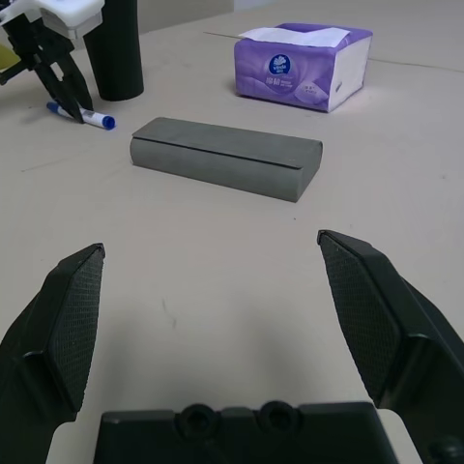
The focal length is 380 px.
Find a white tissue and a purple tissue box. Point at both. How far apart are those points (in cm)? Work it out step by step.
White tissue: pixel (324, 38), depth ≈ 38.7 cm
Purple tissue box: pixel (315, 77), depth ≈ 39.2 cm
Gap across the image ≈ 4.0 cm
Depth gap = 39.2 − 38.7 = 0.5 cm
Distance = √(gap across the image² + depth gap²) = √(4.0² + 0.5²) = 4.0 cm
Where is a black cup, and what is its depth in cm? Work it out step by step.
Position in the image: (113, 43)
Edge pixels: (88, 52), (139, 48)
Size in the image = √((139 − 88)² + (52 − 48)²) = 51 px
Real size ≈ 6.3 cm
Distance from the camera = focal length × real size ÷ size in the image = 380 × 6.3 ÷ 51 = 46.9 cm
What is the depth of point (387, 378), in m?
0.083
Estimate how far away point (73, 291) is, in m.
0.101
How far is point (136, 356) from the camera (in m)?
0.193
